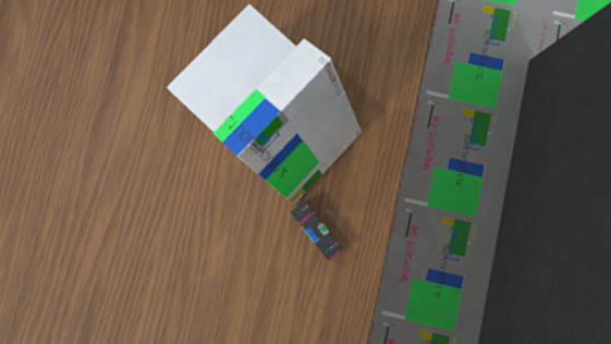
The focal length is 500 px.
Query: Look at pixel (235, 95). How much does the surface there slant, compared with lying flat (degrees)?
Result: 0
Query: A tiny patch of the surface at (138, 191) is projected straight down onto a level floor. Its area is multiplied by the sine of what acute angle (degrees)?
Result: 90
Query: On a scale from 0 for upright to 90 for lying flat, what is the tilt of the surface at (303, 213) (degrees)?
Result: 90
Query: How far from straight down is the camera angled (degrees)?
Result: 5
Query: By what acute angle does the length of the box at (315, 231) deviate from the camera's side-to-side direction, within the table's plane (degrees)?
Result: 52
